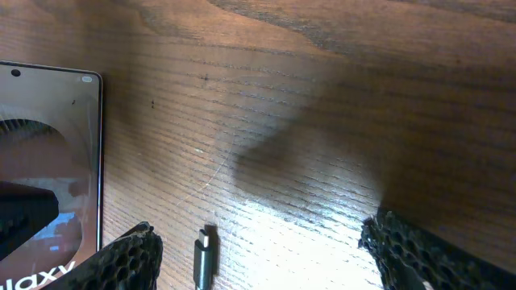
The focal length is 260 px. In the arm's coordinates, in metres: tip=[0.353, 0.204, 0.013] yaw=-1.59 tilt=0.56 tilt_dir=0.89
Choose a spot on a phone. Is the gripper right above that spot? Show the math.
Phone: at (51, 96)
Spot straight below the gripper: (279, 218)
Error right in the image ≈ -0.116 m
Error up in the image ≈ 0.056 m
Image right, in the arm's axes = (cos(yaw), sin(yaw)) = (cos(-1.59), sin(-1.59)) = (-0.019, -1.000)
Image up, in the arm's axes = (-sin(yaw), cos(yaw)) = (1.000, -0.019)
Move = error right × image right + error up × image up = -0.116 × (-0.019, -1.000) + 0.056 × (1.000, -0.019) = (0.058, 0.115) m
New position = tip + move = (0.353, 0.204) + (0.058, 0.115) = (0.411, 0.319) m
Length of the move = √(0.058² + 0.115²) = 0.129 m
Lined up (within 0.02 m)? 0.129 ≥ 0.02, so no
